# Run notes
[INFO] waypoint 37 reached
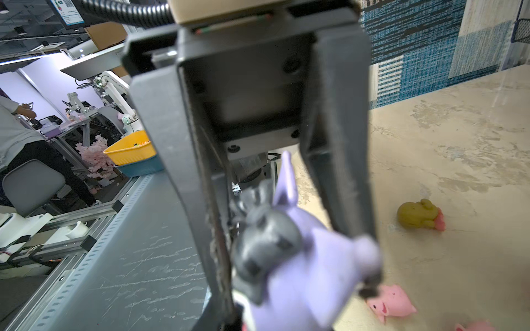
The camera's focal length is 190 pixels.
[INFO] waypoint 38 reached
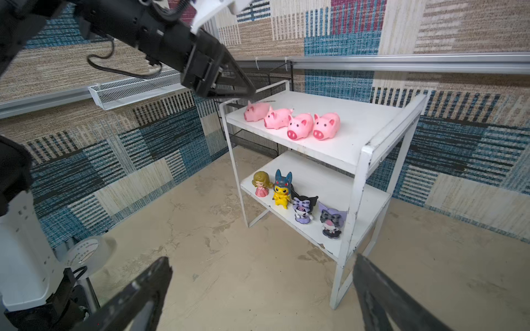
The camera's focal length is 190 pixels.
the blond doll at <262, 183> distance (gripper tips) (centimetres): 33
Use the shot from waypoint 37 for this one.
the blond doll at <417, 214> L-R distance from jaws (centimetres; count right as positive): 23
